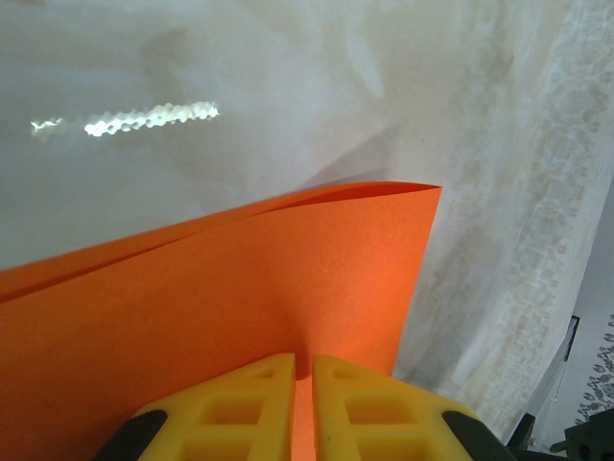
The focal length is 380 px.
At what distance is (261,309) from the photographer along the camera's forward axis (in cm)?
7.9

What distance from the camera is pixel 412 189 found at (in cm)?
10.7

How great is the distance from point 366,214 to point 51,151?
0.068 meters

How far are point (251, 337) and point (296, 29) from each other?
61 mm

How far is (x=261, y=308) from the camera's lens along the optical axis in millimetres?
79

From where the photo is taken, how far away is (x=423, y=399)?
68 mm

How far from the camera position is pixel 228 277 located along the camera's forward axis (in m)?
0.071

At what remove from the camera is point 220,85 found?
0.062m

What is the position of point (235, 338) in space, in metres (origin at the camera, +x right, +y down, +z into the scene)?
(-0.013, 0.021, 0.077)

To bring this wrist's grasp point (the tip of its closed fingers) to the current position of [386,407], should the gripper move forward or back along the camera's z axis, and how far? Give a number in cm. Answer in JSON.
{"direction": "back", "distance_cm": 2.3}

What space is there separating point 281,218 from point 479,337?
182mm

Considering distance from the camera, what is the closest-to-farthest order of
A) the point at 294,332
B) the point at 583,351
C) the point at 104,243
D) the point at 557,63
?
the point at 104,243
the point at 294,332
the point at 557,63
the point at 583,351

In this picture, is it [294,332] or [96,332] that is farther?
[294,332]

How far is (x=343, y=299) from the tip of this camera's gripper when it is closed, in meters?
0.021

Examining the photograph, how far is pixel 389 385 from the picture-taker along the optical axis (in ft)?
0.238

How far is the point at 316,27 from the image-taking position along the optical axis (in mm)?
72

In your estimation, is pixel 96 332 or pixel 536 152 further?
pixel 536 152

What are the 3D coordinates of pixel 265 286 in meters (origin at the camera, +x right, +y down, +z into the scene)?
(-0.007, 0.011, 0.078)

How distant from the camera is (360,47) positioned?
0.270 feet

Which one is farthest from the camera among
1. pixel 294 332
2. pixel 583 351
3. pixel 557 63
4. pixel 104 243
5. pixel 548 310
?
pixel 583 351

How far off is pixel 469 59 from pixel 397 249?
2.57 inches

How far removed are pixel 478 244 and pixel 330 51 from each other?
126 millimetres

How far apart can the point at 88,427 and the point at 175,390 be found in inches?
0.58

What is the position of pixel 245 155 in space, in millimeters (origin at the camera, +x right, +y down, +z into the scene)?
(-10, -14, 69)

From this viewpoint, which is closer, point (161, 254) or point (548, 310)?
point (161, 254)

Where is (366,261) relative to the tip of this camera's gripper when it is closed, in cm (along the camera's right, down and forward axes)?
(1.7, -2.7, 0.8)

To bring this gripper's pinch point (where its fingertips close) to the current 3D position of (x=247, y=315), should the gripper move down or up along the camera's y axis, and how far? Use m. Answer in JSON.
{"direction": "up", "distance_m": 0.018}
